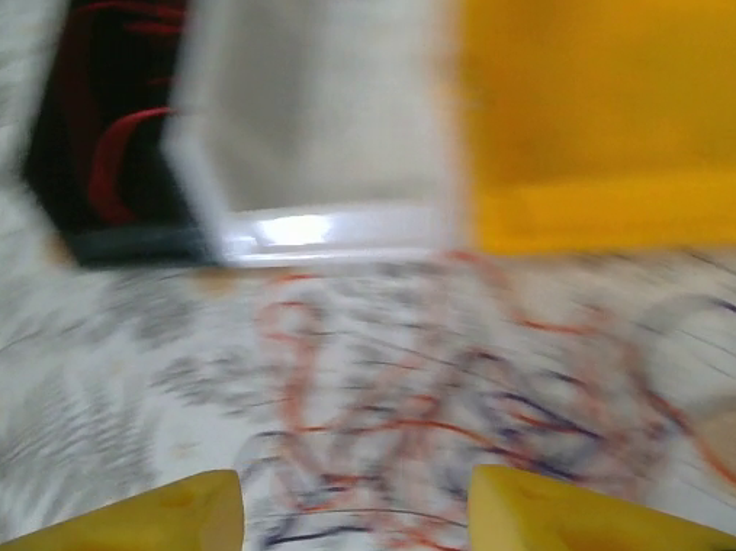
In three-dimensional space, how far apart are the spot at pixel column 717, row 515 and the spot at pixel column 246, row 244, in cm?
My estimate is 21.1 centimeters.

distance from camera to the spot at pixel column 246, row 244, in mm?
Maybe 263 millimeters.

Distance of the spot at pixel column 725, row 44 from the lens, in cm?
I'd estimate 22.8 centimeters.

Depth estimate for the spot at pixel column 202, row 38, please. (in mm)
Estimated at 251 millimeters.

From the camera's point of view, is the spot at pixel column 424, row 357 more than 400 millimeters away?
No.

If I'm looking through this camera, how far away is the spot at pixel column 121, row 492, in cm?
I'd estimate 30.6 centimeters.

